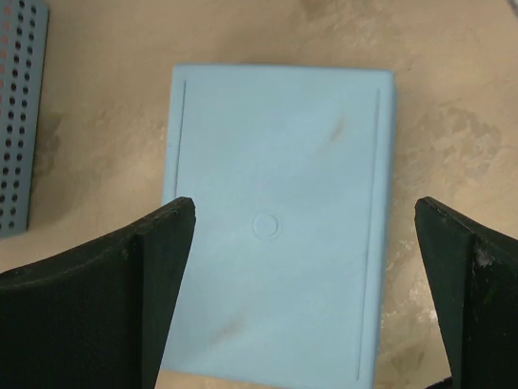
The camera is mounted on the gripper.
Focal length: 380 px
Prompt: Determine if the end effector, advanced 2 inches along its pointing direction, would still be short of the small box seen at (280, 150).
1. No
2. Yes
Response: 2

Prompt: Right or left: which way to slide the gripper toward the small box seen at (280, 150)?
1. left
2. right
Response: 1

